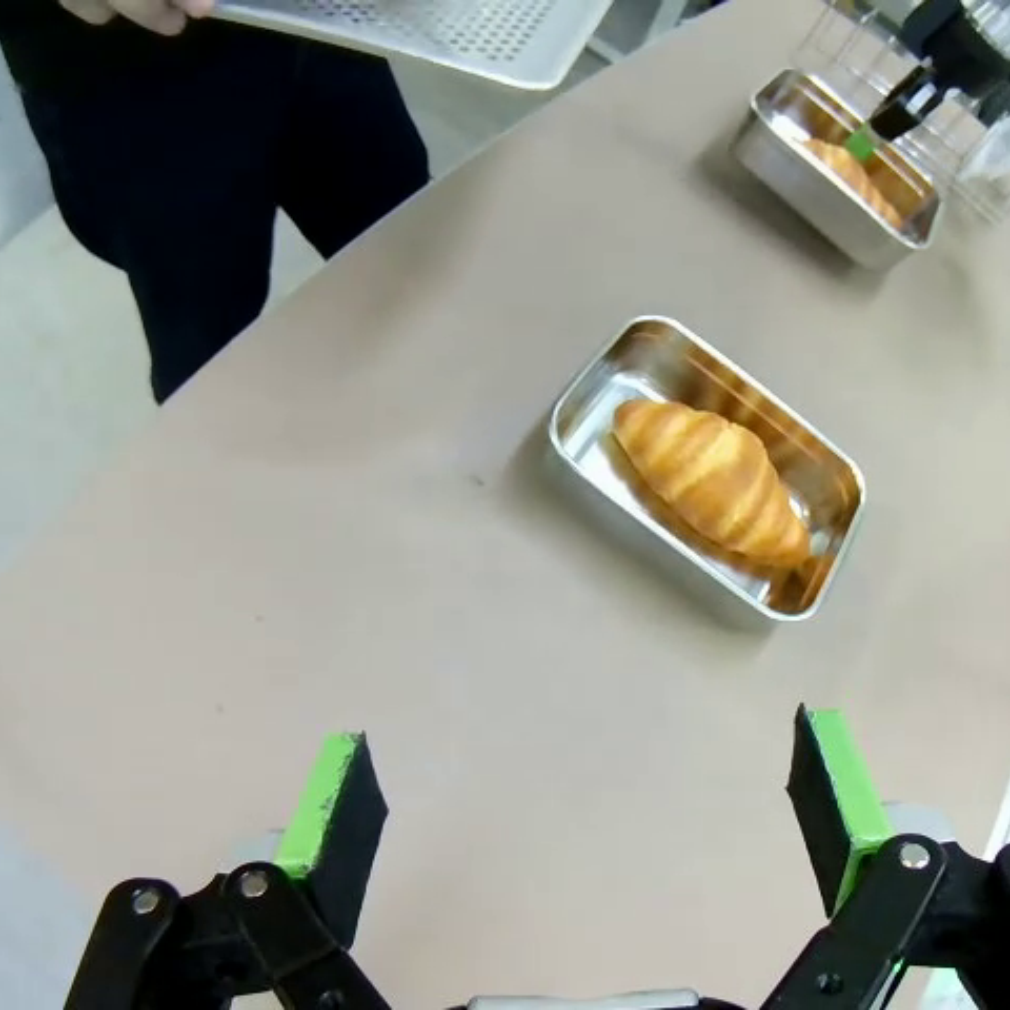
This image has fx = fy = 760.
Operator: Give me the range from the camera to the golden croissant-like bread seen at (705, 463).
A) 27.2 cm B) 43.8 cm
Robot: B)
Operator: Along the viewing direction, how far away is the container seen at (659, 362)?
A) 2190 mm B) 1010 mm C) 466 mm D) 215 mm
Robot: C)
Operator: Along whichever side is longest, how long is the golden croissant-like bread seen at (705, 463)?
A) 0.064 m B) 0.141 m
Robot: B)
